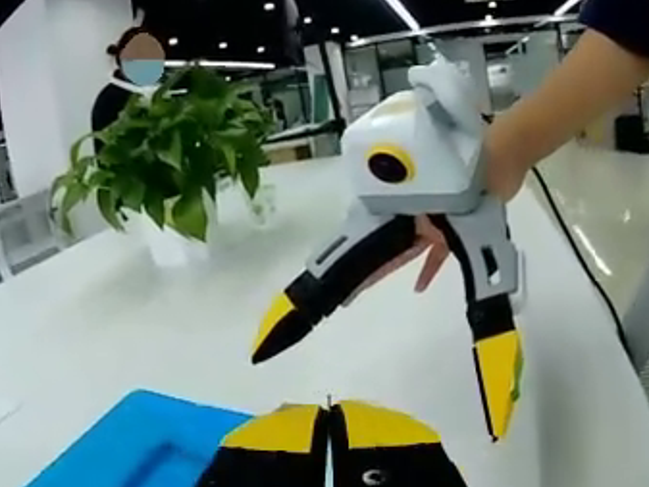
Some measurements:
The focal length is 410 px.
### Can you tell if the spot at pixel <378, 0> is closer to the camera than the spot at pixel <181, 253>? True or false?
False

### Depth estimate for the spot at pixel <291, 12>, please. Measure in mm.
1719 mm

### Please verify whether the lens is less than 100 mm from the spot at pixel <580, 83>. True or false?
False

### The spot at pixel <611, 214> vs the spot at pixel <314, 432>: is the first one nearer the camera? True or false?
False

